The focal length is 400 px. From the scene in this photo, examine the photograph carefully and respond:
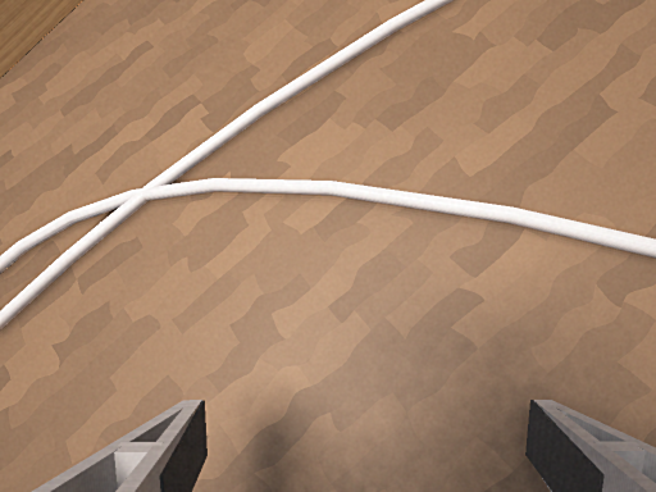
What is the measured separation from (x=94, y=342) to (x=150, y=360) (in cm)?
2.6

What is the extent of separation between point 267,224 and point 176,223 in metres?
0.039

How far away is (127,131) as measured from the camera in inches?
7.22

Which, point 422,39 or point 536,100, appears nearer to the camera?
point 536,100

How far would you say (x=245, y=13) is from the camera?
19.4cm

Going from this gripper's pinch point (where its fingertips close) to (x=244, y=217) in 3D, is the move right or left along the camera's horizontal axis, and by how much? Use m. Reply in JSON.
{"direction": "left", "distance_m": 0.042}

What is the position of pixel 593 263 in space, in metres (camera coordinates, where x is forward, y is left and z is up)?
(0.120, -0.080, -0.005)

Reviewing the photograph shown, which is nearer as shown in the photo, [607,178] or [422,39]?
[607,178]

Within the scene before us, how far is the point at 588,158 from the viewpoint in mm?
132

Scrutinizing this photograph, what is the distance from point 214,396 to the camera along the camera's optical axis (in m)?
0.131

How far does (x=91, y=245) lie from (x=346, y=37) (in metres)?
0.139

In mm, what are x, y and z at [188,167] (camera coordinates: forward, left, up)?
(164, 57, 32)

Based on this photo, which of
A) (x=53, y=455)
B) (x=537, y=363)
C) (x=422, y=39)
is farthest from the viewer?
(x=422, y=39)

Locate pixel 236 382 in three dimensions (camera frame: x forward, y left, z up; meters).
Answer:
(0.131, 0.030, -0.045)

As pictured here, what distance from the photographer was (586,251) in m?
0.122

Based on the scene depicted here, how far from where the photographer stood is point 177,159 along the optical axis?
0.560 ft

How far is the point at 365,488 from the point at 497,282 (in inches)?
2.84

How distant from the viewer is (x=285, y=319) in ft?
0.443

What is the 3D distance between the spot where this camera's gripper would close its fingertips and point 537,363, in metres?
0.056

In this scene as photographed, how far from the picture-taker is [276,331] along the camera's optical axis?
0.441 ft

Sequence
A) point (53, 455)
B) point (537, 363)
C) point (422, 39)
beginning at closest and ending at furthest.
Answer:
point (537, 363), point (53, 455), point (422, 39)

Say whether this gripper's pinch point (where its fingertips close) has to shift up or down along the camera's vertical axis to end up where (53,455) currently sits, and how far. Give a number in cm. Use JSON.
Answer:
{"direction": "down", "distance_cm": 2.9}

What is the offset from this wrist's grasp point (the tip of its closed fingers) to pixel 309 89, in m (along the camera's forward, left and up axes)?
(0.075, 0.017, 0.109)

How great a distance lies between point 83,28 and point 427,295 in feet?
0.765

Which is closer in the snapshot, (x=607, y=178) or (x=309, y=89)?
(x=607, y=178)

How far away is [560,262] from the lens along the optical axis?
0.122 m

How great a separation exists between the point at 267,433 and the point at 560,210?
0.382ft
